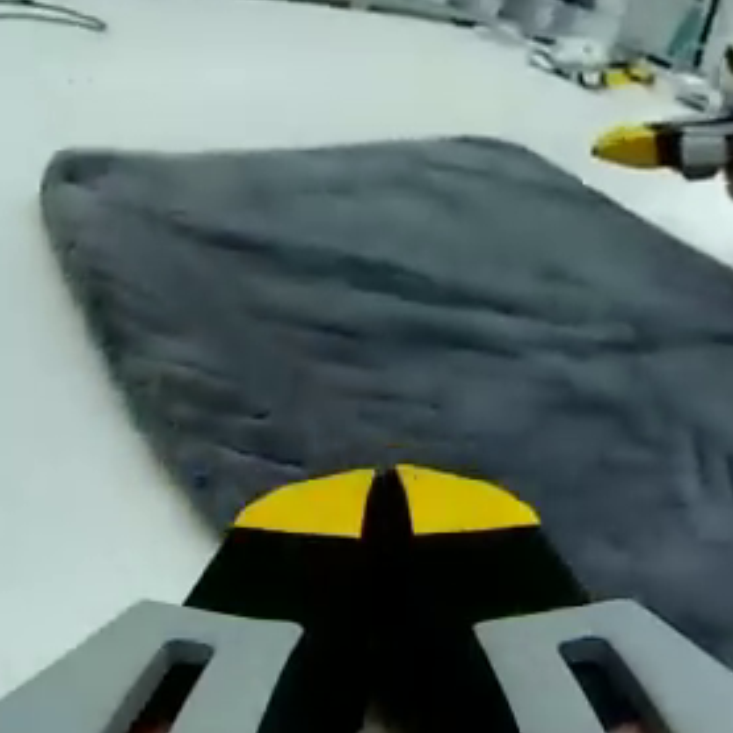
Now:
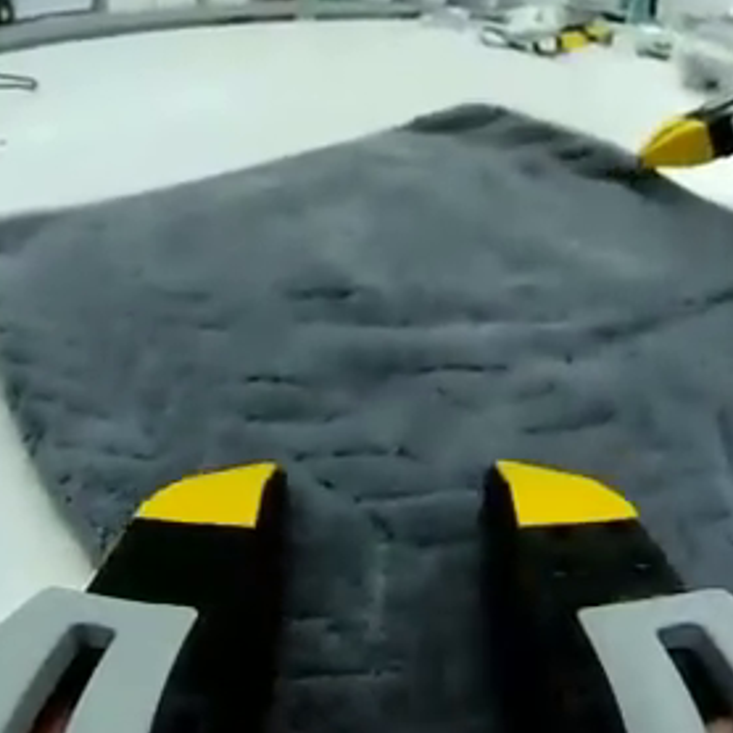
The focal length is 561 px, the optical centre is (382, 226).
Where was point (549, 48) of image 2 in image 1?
[593, 81]
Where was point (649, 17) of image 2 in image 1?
[693, 68]
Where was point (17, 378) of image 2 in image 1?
[96, 296]
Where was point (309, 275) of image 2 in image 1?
[365, 254]
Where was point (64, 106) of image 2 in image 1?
[125, 52]
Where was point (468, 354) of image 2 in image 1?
[493, 342]
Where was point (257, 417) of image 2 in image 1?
[315, 362]
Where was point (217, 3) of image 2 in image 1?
out of view
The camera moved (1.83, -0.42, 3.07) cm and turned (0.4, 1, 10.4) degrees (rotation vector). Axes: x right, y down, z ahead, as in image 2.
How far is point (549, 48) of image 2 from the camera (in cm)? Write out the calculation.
Match in image 1: (593, 81)
Lens distortion: too large to triangulate
Estimated depth ≈ 104.5 cm
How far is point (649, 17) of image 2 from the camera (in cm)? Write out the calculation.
Match in image 1: (693, 68)
Lens distortion: too large to triangulate
Estimated depth ≈ 191.1 cm
